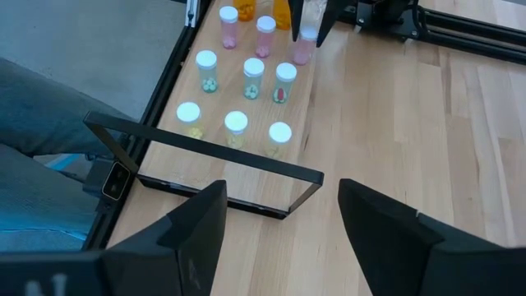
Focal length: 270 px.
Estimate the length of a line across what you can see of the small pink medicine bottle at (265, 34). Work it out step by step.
True span ≈ 6.5 cm
Edges: (265, 57), (266, 16)
Apparent span = √((266 - 265)² + (57 - 16)²) = 41 px
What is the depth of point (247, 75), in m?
0.35
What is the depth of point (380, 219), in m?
0.08
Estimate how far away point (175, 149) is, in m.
0.36
